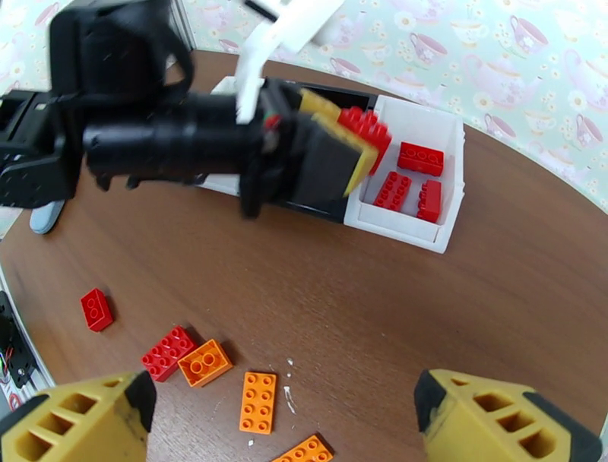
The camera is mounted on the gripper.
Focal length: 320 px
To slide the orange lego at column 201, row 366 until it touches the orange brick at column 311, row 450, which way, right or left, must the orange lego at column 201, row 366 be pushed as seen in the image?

right

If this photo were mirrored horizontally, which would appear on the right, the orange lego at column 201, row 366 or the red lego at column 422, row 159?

the orange lego

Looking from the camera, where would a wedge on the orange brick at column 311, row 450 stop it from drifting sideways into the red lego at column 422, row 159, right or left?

right

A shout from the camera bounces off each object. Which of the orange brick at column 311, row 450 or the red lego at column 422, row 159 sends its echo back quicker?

the orange brick

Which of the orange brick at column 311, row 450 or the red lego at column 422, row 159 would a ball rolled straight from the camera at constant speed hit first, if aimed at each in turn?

the orange brick

